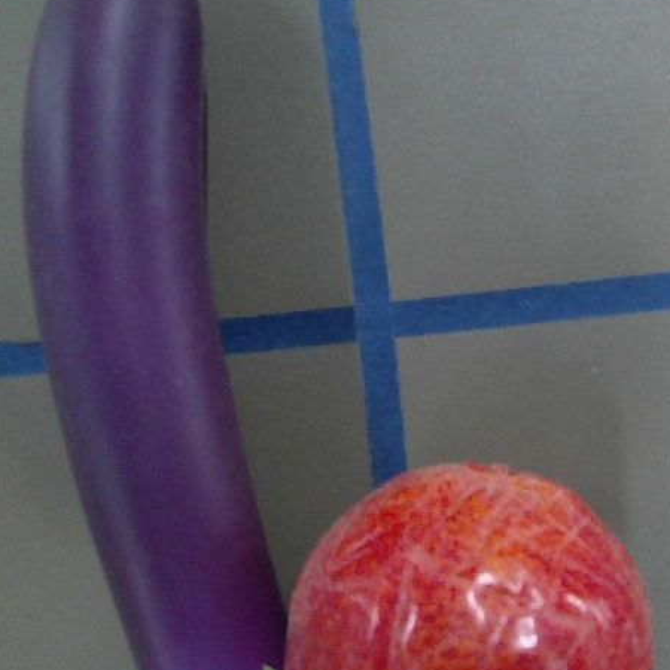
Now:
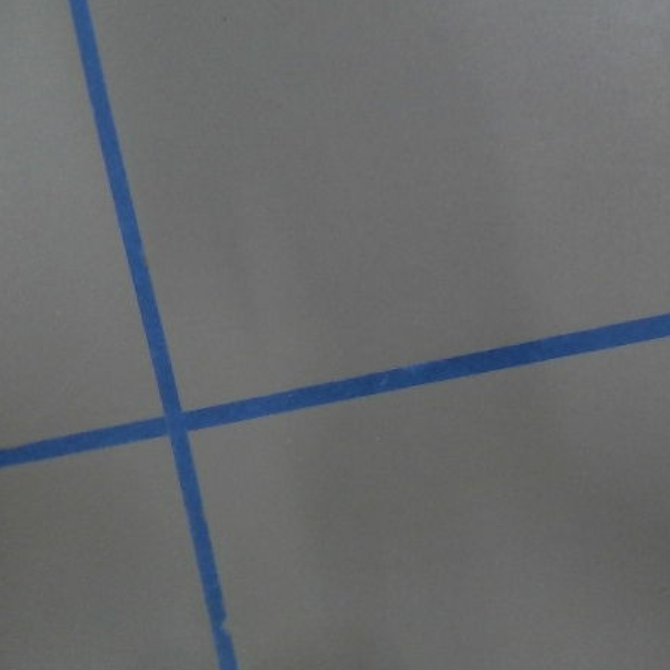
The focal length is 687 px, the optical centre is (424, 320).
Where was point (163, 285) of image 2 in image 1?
[385, 65]
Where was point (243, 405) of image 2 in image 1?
[514, 296]
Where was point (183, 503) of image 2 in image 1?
[373, 467]
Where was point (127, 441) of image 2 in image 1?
[275, 343]
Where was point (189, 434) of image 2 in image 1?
[403, 339]
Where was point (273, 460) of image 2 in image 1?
[560, 400]
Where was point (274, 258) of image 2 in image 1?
[608, 39]
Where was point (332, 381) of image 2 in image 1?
out of view
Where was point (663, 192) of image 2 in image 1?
out of view
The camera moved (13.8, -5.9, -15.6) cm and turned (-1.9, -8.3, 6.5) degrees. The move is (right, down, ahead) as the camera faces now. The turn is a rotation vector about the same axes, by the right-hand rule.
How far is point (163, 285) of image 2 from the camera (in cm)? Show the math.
Match in image 1: (385, 65)
Lens distortion: small
Without the rotation = (385, 65) rotated by (1.9, 8.3, -6.5) degrees = (454, 39)
Shift in x = 454 − 163 = 291 px
Pixels from centre = 454 − 424 = 30 px
Depth = (focal length × move right − pixels from centre × move ahead) ÷ shift = (687 × 13.8 − 30 × (-15.6)) ÷ 291 = (9480.6 − (-468)) ÷ 291 = 9948.6 ÷ 291 = 34.2 cm
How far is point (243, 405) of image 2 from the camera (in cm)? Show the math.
Match in image 1: (514, 296)
Lens distortion: small
Without the rotation = (514, 296) rotated by (1.9, 8.3, -6.5) degrees = (613, 256)
Shift in x = 613 − 243 = 370 px
Pixels from centre = 613 − 424 = 189 px
Depth = (focal length × move right − pixels from centre × move ahead) ÷ shift = (687 × 13.8 − 189 × (-15.6)) ÷ 370 = (9480.6 − (-2948.4)) ÷ 370 = 12429 ÷ 370 = 33.6 cm
